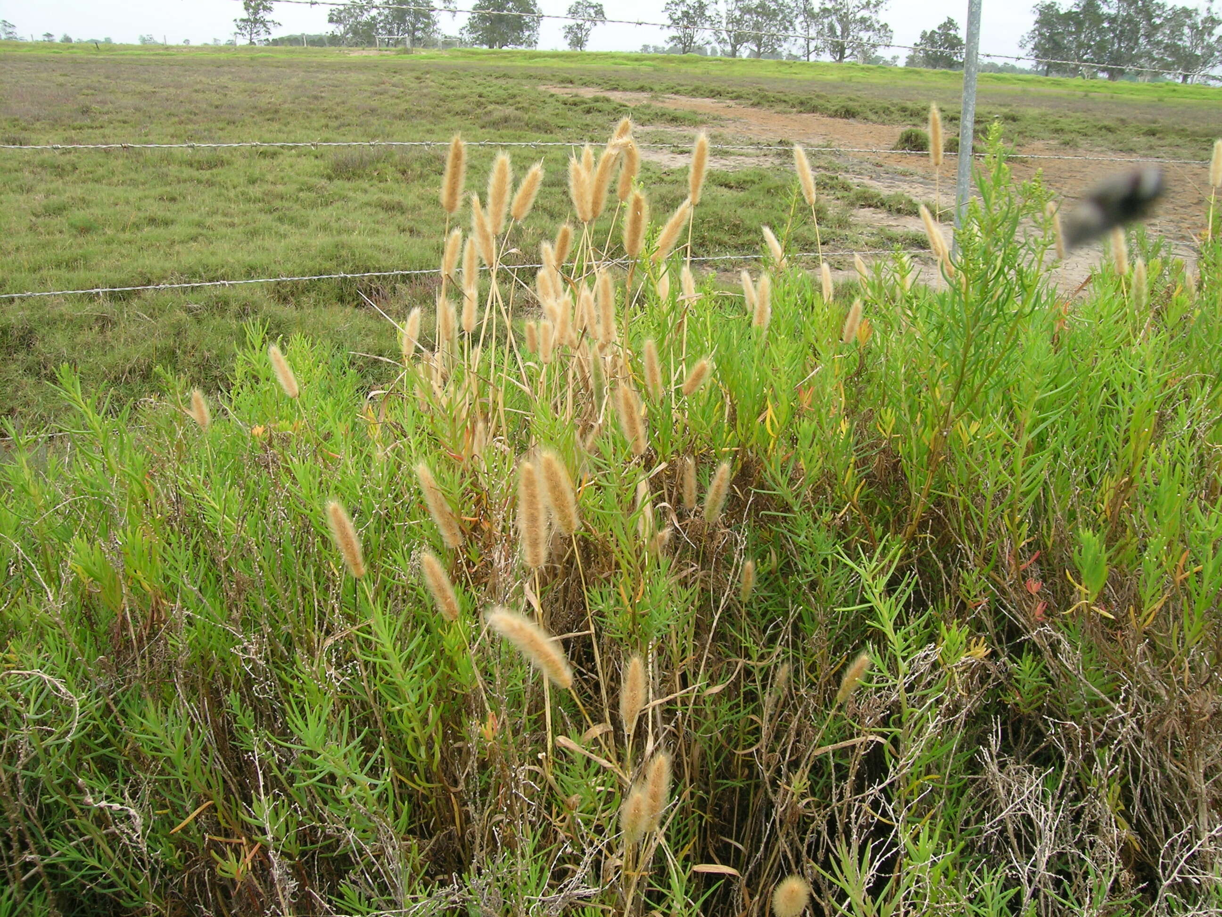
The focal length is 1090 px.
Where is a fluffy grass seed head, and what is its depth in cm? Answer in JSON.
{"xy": [532, 516], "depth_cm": 66.3}
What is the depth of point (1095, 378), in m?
0.894
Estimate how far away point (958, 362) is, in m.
0.832
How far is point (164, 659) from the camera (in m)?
0.759
